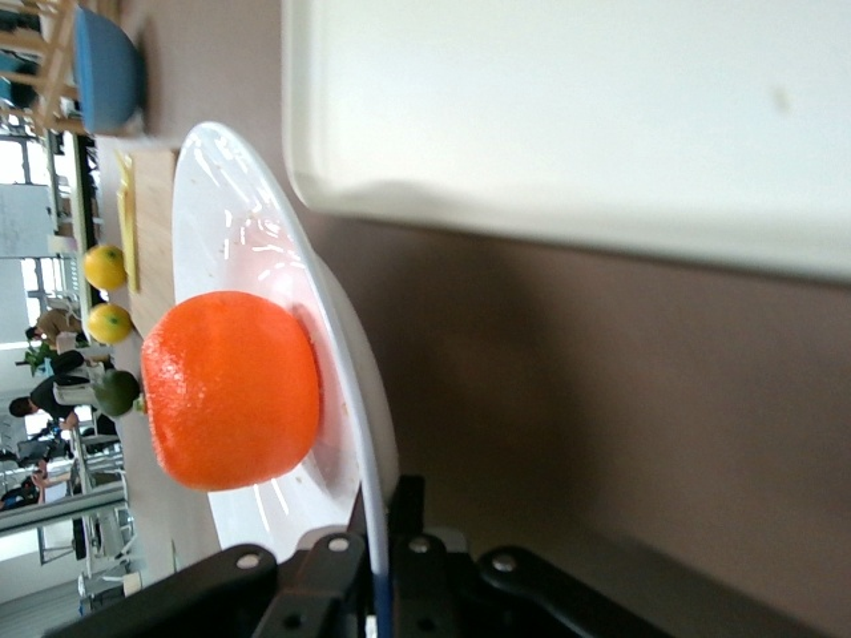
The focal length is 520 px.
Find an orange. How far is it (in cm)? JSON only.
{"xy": [229, 362], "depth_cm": 17.7}
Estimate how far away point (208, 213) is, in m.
0.23
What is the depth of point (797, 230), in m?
0.10
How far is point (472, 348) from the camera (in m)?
0.17
